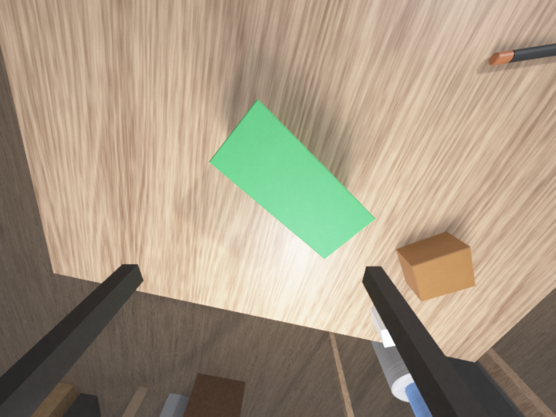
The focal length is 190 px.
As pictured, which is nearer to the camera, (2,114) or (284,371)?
(2,114)

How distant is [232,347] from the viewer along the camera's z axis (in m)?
1.590

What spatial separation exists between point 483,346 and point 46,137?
2.165 feet

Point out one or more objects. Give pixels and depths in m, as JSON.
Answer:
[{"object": "block", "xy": [289, 182], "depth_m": 0.144}]

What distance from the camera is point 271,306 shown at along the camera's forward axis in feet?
0.959

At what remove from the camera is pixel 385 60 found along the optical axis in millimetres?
173

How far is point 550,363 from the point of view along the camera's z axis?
1.561 metres

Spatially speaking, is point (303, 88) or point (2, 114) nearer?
point (303, 88)

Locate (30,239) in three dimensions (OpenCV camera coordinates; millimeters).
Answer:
(-1568, 193, 1230)

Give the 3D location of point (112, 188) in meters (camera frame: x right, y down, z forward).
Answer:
(-0.193, -0.024, 0.226)

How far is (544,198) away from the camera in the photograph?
218mm

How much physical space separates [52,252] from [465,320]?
60.2 centimetres

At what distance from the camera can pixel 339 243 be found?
163 mm

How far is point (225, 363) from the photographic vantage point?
5.487ft

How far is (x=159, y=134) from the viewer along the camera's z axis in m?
0.202

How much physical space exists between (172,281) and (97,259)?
0.103 m

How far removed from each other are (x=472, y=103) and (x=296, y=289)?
28.3 centimetres

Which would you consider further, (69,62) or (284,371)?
(284,371)
